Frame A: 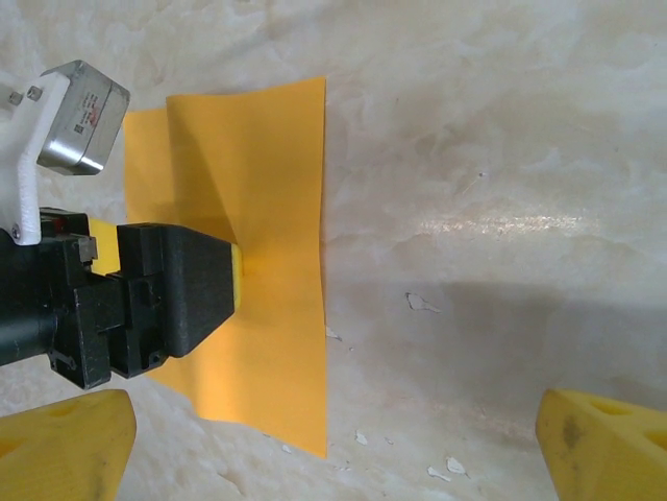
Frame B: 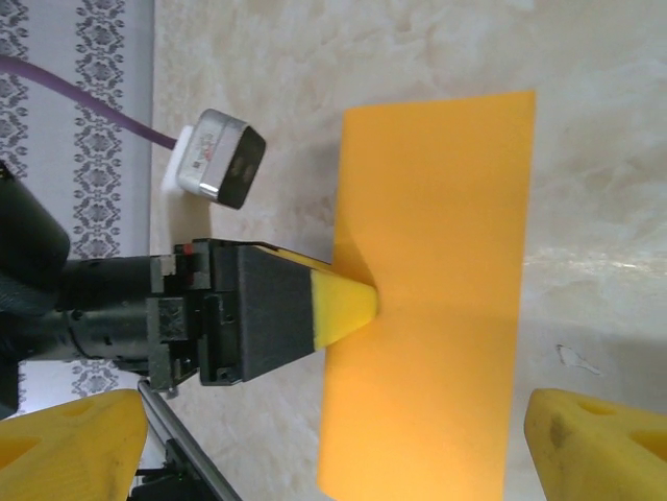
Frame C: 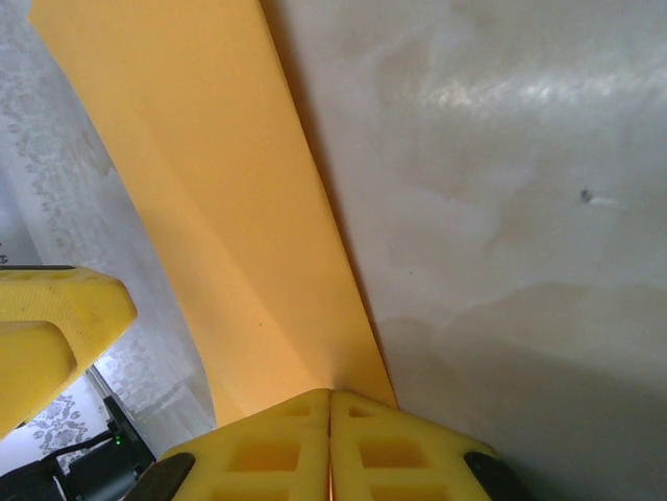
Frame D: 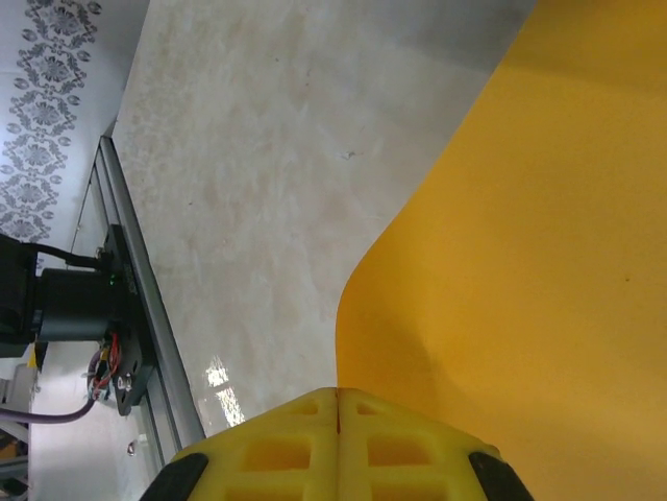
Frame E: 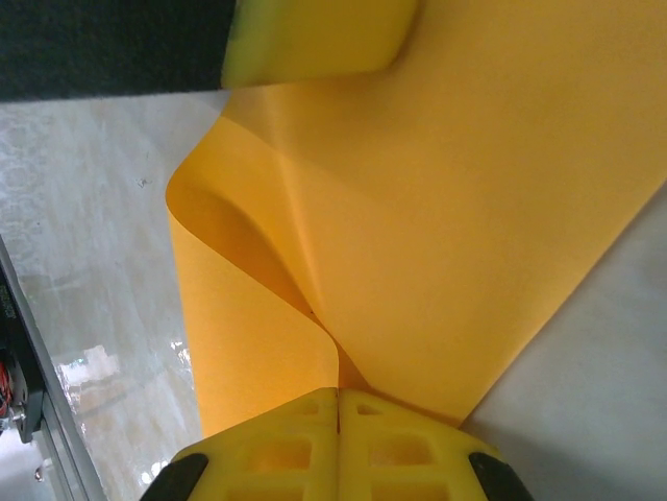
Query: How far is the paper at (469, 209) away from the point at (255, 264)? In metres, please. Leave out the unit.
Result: 0.058
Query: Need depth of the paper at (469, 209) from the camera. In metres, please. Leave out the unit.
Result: 0.071
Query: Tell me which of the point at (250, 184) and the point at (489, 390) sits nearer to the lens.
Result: point at (489, 390)
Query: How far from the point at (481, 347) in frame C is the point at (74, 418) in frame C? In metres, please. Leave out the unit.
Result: 0.826
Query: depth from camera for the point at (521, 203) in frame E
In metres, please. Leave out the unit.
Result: 0.066
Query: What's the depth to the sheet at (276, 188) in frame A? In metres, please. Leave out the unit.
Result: 0.219
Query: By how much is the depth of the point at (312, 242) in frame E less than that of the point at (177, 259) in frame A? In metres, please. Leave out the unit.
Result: 0.076
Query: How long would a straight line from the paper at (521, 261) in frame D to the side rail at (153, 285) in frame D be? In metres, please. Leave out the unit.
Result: 0.302
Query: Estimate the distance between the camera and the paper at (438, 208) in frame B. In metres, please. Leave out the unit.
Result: 0.201
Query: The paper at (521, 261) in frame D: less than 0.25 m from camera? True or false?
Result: true
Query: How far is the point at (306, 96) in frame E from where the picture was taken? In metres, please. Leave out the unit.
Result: 0.091
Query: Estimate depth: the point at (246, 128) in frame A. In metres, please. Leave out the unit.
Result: 0.228
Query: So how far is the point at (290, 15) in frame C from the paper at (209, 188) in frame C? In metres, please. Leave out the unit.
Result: 0.047
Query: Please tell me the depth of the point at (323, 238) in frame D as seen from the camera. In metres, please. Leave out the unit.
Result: 0.175
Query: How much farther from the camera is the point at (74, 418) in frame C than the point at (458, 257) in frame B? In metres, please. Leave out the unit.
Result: 0.497
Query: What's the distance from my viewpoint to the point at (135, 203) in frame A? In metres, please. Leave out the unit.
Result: 0.300
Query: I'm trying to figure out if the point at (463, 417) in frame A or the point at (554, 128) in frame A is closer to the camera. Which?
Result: point at (554, 128) in frame A
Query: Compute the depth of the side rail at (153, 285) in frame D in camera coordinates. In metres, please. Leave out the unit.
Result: 0.334
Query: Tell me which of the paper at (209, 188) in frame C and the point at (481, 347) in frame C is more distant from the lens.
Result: paper at (209, 188) in frame C
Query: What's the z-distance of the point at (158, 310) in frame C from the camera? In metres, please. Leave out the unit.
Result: 0.186
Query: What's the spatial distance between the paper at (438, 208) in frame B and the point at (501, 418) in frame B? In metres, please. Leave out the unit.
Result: 0.099
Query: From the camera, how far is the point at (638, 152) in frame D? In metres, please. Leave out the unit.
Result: 0.088
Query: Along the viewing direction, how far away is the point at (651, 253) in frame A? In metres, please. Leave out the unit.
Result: 0.131
